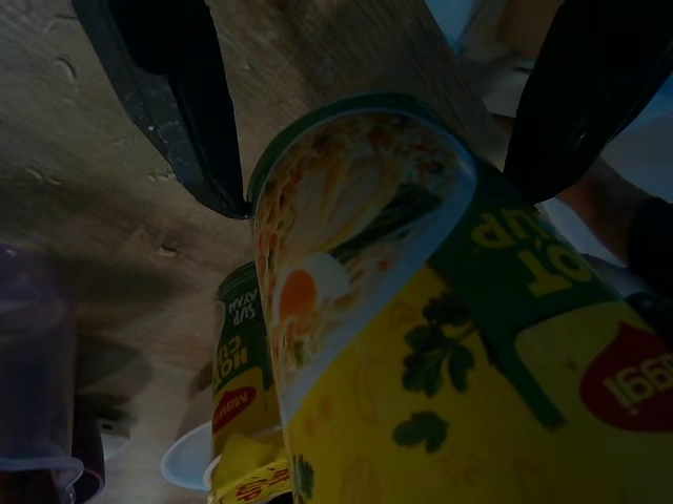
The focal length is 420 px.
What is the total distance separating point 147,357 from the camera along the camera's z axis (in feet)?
0.925

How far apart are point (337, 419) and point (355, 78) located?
153mm

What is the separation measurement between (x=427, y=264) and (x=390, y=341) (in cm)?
1.3

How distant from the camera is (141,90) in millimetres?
65

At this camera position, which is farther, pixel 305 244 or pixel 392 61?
pixel 392 61

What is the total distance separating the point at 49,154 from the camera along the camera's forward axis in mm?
169

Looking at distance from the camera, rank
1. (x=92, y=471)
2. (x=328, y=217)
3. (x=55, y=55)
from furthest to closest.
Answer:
1. (x=92, y=471)
2. (x=55, y=55)
3. (x=328, y=217)

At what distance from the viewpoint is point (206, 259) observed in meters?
0.231

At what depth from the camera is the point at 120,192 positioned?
0.188m

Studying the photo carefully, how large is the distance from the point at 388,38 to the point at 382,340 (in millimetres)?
150

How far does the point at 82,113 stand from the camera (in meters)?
0.160

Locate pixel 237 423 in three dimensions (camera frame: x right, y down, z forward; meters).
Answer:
(-0.043, 0.071, 0.181)

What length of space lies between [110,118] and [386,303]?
153 millimetres

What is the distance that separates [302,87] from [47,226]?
0.437 feet

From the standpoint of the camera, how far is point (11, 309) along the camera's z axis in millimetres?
181

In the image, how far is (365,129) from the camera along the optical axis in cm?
8.6

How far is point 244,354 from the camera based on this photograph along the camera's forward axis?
0.202 meters

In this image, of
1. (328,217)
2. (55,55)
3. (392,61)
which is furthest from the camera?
(392,61)

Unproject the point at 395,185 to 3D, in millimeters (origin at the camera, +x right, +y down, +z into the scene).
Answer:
(10, -13, 73)

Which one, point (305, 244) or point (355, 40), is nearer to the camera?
point (305, 244)

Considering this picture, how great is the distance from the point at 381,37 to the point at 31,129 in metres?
0.143

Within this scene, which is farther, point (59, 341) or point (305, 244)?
point (59, 341)

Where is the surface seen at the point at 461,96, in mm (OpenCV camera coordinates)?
(60, -80, 201)
